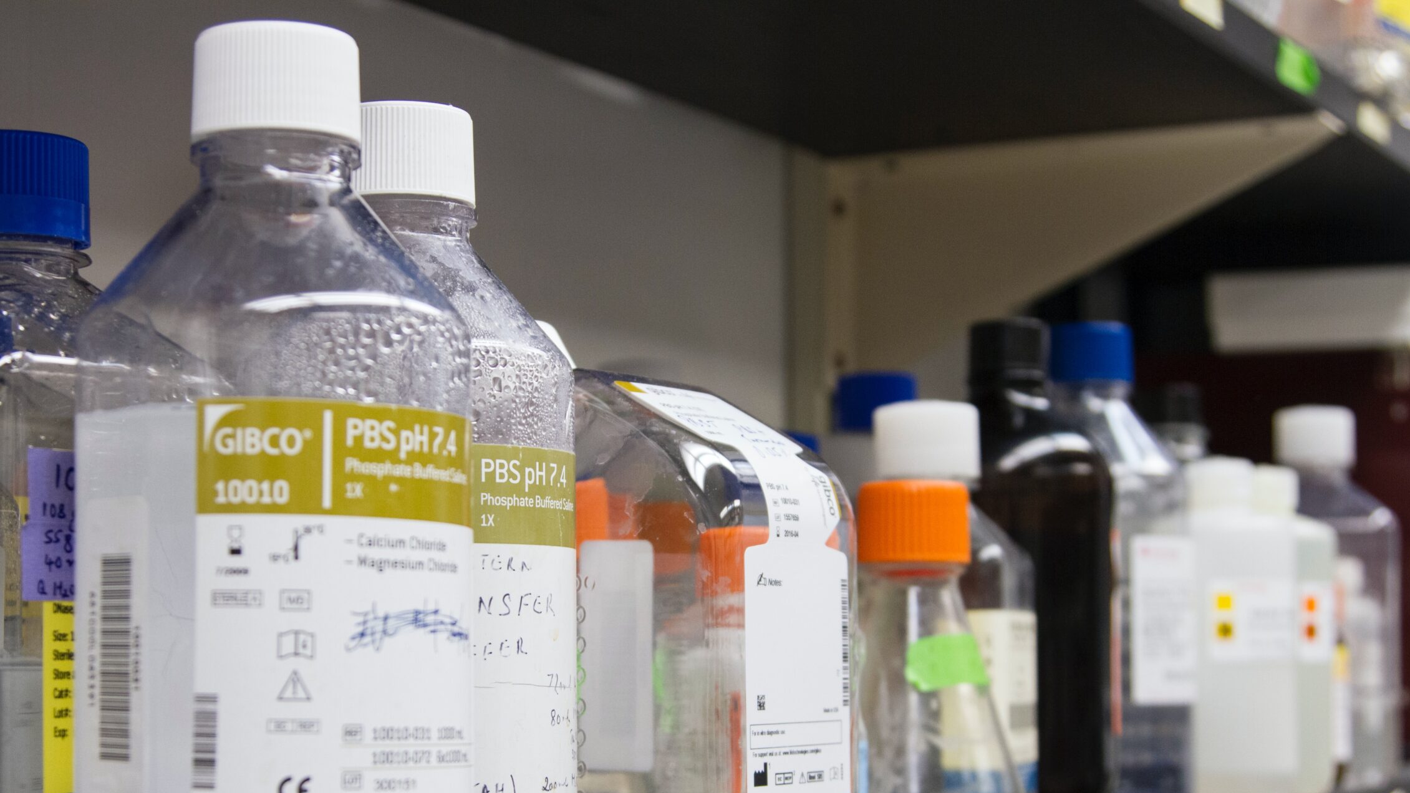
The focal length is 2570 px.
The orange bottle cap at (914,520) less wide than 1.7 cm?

No.

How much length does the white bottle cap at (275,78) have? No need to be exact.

I'd say 4 cm.

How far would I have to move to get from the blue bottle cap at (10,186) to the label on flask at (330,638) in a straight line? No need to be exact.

Close to 18 cm.

